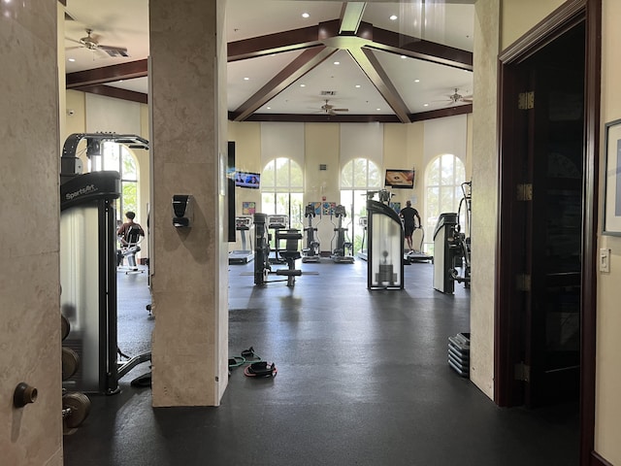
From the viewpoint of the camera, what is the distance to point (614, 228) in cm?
188

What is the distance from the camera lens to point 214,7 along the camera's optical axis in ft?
9.39

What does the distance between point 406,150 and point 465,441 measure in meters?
14.1

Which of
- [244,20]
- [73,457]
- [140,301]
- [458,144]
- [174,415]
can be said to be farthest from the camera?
[458,144]

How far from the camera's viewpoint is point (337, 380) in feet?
11.4

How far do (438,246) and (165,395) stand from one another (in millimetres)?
6047

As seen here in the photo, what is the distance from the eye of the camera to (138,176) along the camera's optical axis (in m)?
12.9

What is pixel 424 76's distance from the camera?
11.3 metres

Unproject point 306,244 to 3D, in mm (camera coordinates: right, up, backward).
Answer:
(-155, -396, -15062)

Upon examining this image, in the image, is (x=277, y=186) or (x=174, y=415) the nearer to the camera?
(x=174, y=415)

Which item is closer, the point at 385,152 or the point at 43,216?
the point at 43,216

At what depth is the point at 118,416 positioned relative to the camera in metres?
2.81

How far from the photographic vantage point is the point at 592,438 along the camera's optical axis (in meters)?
2.04

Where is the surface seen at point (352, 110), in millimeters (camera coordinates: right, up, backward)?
(1473, 4284, -14797)

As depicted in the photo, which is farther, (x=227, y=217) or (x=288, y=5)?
(x=288, y=5)

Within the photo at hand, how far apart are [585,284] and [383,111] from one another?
13689 millimetres

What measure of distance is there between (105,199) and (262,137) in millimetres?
12720

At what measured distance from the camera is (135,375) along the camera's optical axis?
359cm

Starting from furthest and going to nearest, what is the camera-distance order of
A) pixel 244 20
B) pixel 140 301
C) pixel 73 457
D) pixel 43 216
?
1. pixel 244 20
2. pixel 140 301
3. pixel 73 457
4. pixel 43 216

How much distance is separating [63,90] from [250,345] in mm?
5489

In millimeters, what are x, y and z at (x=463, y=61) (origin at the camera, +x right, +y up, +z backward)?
(3416, 3828, -9477)

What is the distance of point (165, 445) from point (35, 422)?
1353 millimetres

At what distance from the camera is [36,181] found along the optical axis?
1271mm
